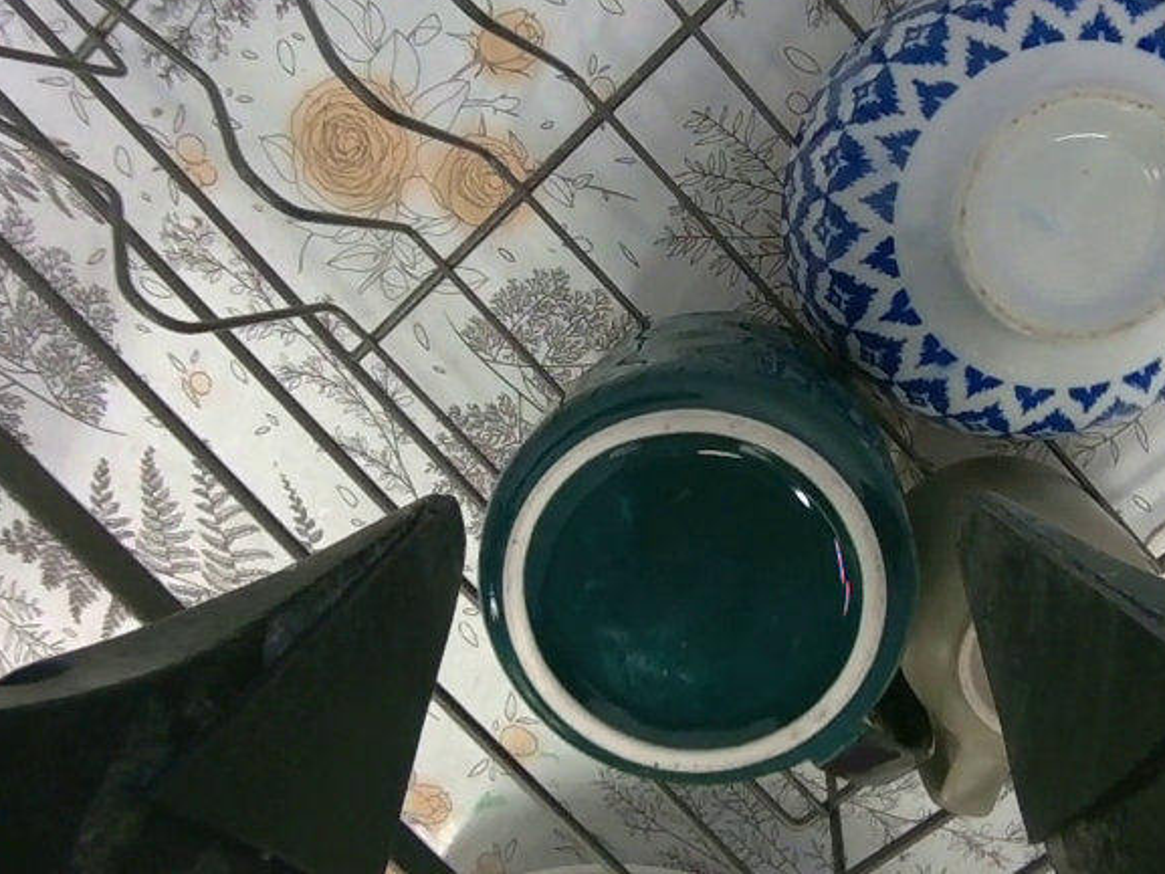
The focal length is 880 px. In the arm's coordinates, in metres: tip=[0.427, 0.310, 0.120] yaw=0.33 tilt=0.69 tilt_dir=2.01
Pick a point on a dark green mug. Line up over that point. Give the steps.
Dark green mug: at (695, 550)
Going straight down, the gripper lands at: (711, 495)
Offset right in the picture ~ -0.003 m
Offset up in the picture ~ -0.011 m
Picture right, in the arm's axes = (cos(yaw), sin(yaw)) = (cos(0.33), sin(0.33)) = (0.946, 0.324)
Picture up, in the arm's axes = (-sin(yaw), cos(yaw)) = (-0.324, 0.946)
Move = offset right * picture right + offset up * picture up = -0.003 * (0.946, 0.324) + (-0.011) * (-0.324, 0.946) = (0.001, -0.011) m
Goal = tip + move = (0.427, 0.310) + (0.001, -0.011) = (0.428, 0.299) m
Length of the move = sqrt(0.001**2 + (-0.011)**2) = 0.011 m
Lined up before the move (within 0.02 m)? 0.011 < 0.02, so yes
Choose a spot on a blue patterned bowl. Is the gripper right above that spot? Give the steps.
Blue patterned bowl: at (1034, 196)
Going straight down, the gripper lands at: (711, 495)
Offset right in the picture ~ 0.060 m
Offset up in the picture ~ 0.052 m
Picture right, in the arm's axes = (cos(yaw), sin(yaw)) = (cos(0.33), sin(0.33)) = (0.946, 0.324)
Picture up, in the arm's axes = (-sin(yaw), cos(yaw)) = (-0.324, 0.946)
Move = offset right * picture right + offset up * picture up = 0.060 * (0.946, 0.324) + 0.052 * (-0.324, 0.946) = (0.040, 0.069) m
Goal = tip + move = (0.427, 0.310) + (0.040, 0.069) = (0.467, 0.379) m
Length of the move = sqrt(0.040**2 + 0.069**2) = 0.080 m
Lined up (within 0.02 m)? 0.080 >= 0.02, so no
